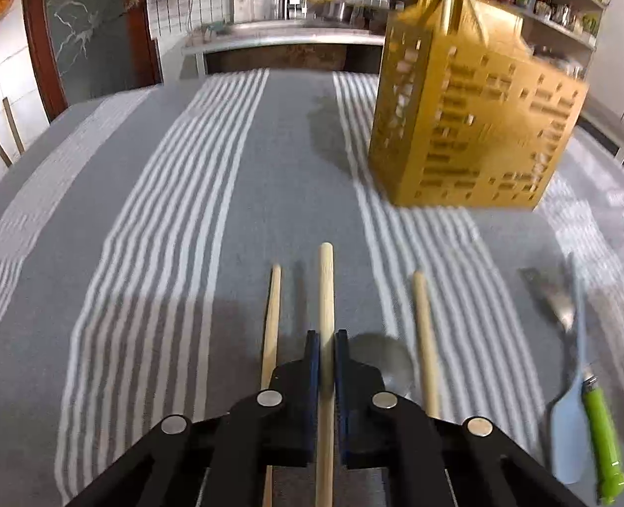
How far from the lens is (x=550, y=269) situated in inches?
7.12

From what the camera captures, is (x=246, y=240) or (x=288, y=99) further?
(x=288, y=99)

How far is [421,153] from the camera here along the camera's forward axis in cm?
18.3

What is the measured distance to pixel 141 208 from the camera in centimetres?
20.2

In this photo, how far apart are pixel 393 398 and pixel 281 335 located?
0.08 metres

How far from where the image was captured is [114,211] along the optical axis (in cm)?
20.0

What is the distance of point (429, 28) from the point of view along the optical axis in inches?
4.94

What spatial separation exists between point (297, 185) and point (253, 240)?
0.06 m

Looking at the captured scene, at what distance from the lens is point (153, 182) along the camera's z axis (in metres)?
0.22

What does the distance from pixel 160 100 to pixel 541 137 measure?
428 millimetres

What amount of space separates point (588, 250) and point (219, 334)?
0.31 metres

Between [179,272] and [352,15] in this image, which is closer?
[179,272]

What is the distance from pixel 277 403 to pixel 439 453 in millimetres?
43

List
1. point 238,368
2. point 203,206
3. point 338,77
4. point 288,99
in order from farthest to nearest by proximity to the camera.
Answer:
point 338,77
point 288,99
point 203,206
point 238,368

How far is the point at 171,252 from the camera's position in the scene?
7.00 inches

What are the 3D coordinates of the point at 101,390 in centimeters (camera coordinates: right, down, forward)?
(-10.9, 6.8, 11.8)

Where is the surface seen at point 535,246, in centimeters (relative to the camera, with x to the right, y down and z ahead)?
(17.6, -0.7, 19.5)

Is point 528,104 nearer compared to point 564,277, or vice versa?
point 528,104

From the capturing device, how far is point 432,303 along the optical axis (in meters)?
0.16

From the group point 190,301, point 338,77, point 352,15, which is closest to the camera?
point 190,301

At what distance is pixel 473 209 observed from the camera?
21.7cm

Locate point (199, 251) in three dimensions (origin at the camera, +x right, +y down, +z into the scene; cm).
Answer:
(-6.9, -0.2, 17.9)

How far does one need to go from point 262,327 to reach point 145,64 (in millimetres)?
1477
